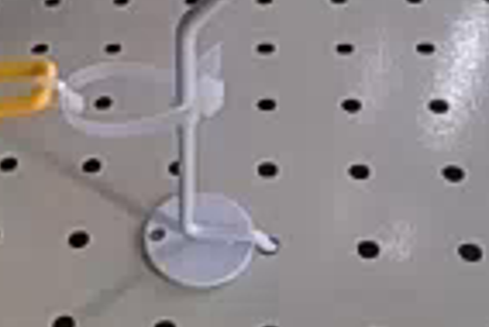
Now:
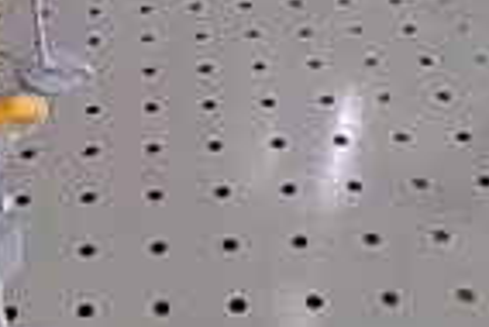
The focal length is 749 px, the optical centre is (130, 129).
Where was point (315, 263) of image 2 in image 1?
out of view
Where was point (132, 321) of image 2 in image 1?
[324, 185]
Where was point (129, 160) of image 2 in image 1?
[311, 9]
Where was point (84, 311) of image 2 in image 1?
[265, 170]
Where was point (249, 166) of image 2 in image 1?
[457, 22]
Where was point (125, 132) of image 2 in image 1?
out of view
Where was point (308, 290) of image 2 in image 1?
out of view
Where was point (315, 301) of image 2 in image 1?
out of view
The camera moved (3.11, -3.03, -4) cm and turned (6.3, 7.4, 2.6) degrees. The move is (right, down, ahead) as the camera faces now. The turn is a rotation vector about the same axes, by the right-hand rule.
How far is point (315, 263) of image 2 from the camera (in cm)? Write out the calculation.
Same point in image 1: out of view, so can't triangulate
Estimated depth ≈ 29.4 cm
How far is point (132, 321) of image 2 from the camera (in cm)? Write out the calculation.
Same point in image 1: (324, 185)
Lens distortion: small
Without the rotation = (324, 185) rotated by (-6.3, -7.4, -2.6) degrees = (230, 260)
Disparity in x = 230 − 132 = 98 px
Pixels from centre = 230 − 130 = 100 px
Depth = (focal length × move right − pixels from centre × move ahead) ÷ disparity = (749 × 3.11 − 100 × (-4)) ÷ 98 = (2329.39 − (-400)) ÷ 98 = 2729.39 ÷ 98 = 27.9 cm
